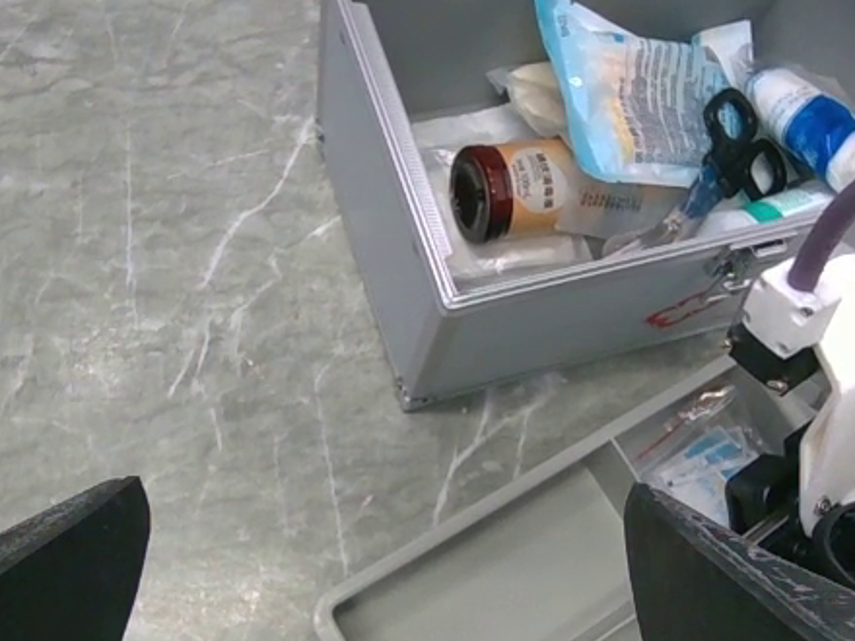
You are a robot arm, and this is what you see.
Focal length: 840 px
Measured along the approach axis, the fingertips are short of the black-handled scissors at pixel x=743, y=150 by 29 cm.
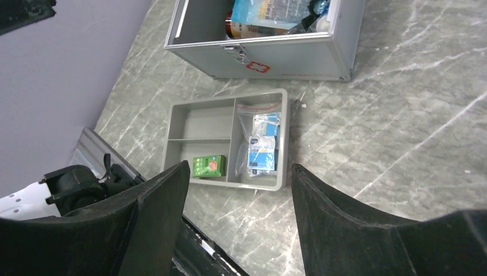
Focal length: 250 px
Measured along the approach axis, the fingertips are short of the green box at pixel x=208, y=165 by 15 cm.
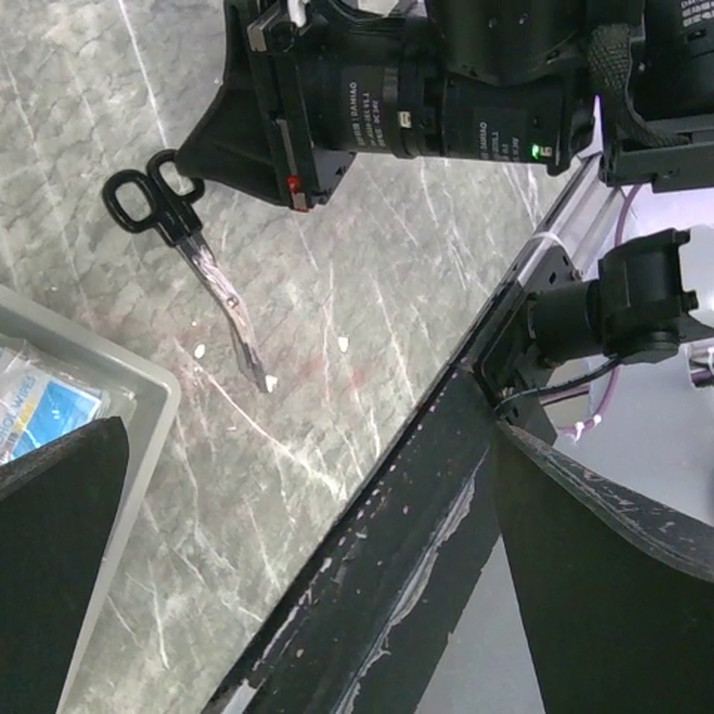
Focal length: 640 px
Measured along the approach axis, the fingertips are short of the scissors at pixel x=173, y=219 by 21 cm.
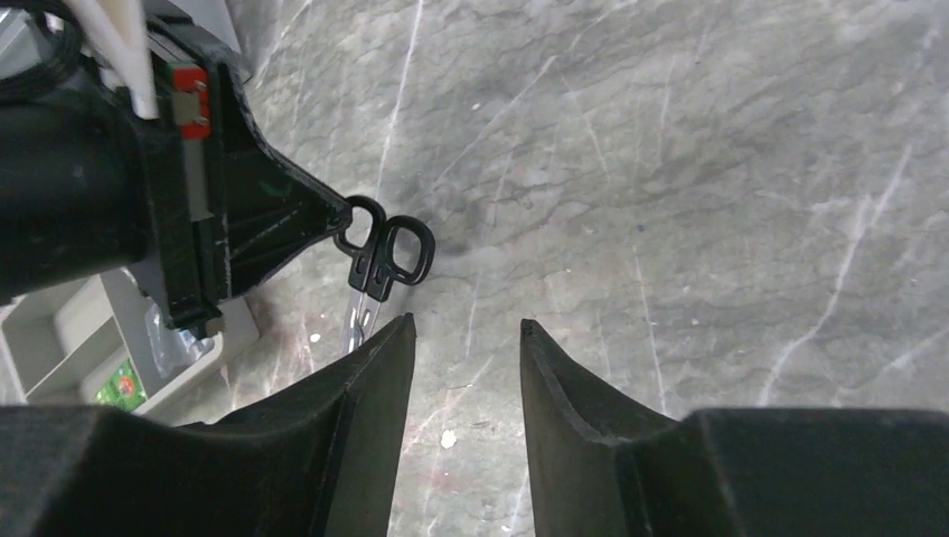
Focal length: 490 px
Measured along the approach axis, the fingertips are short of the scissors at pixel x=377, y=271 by 7 cm.
